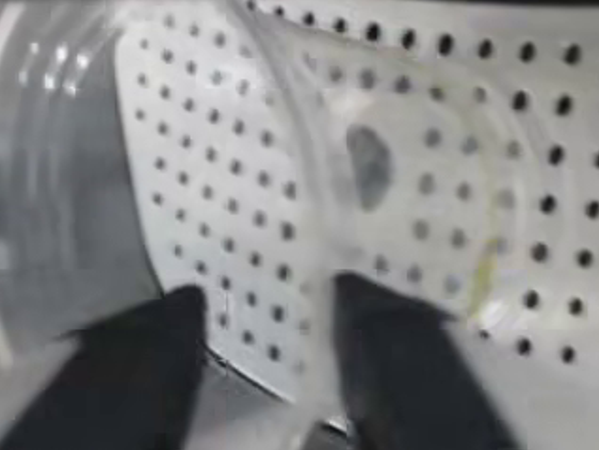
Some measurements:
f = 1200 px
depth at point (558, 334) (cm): 22
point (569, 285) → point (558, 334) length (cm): 1
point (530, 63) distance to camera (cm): 22
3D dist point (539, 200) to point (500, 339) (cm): 3
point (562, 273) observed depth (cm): 22
